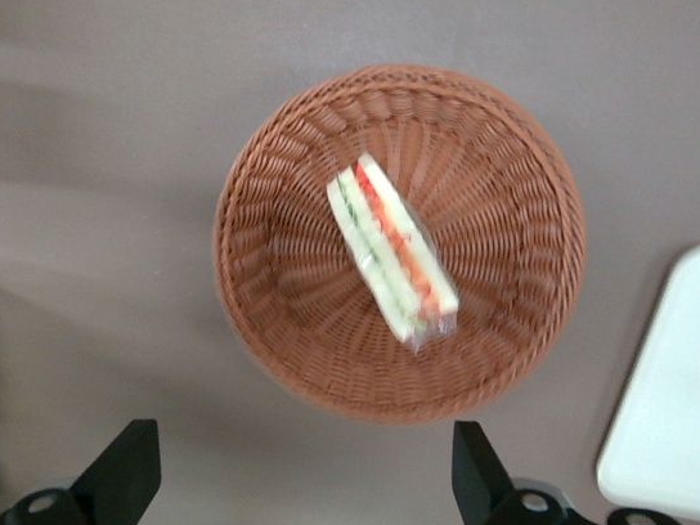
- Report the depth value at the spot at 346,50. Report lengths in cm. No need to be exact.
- roughly 41 centimeters
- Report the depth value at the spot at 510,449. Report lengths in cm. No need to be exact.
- roughly 50 centimeters
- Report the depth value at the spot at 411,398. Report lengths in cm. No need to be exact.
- roughly 44 centimeters
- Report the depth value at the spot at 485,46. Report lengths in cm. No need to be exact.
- roughly 40 centimeters
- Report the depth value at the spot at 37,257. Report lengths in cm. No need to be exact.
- roughly 47 centimeters
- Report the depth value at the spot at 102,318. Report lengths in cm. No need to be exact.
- roughly 48 centimeters
